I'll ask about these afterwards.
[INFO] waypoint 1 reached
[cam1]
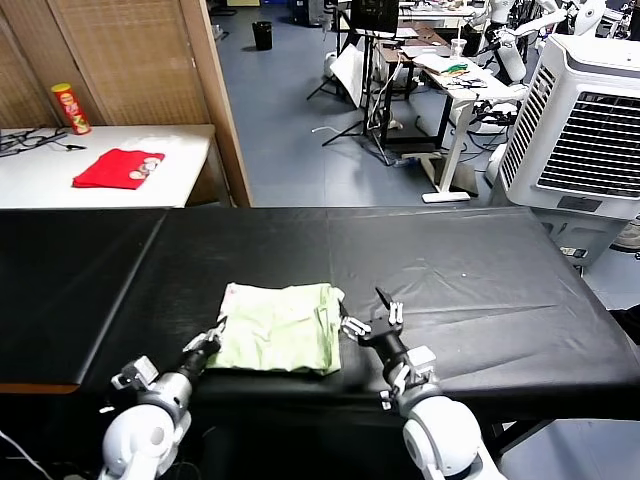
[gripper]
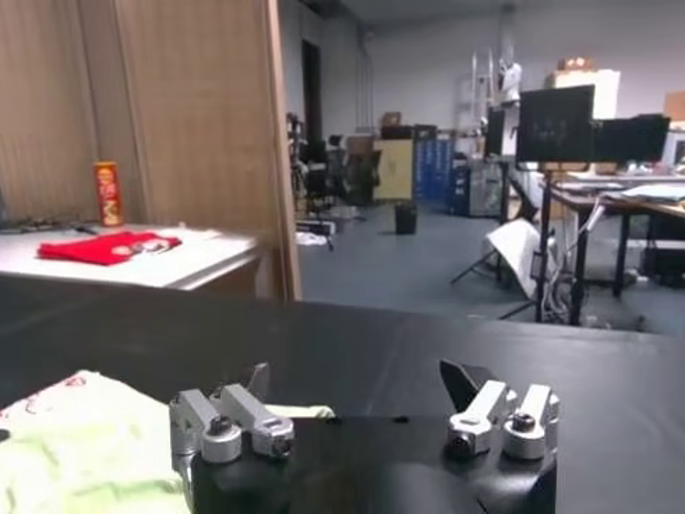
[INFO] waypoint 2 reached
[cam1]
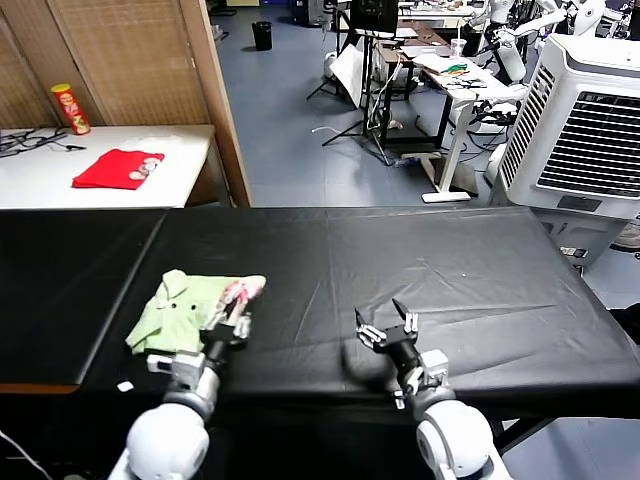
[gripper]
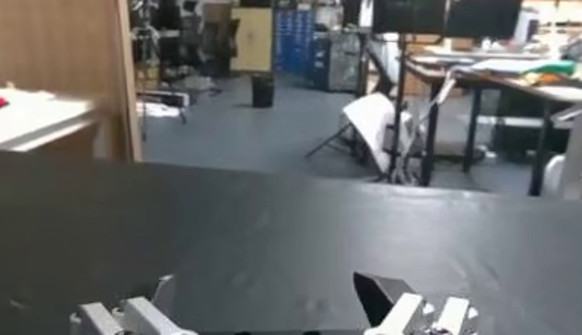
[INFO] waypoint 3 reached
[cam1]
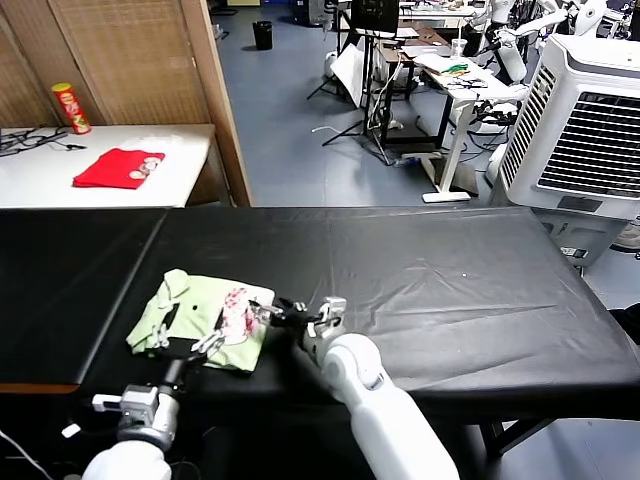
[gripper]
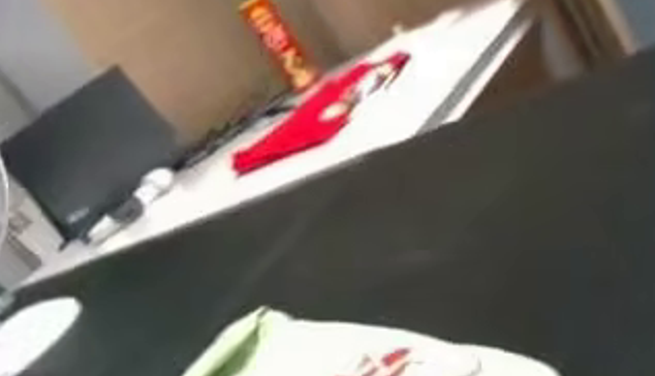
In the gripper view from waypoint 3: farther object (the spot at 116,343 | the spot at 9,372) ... spot at 9,372
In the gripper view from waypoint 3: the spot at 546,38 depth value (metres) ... 1.1
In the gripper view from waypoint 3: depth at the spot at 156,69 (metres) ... 2.0
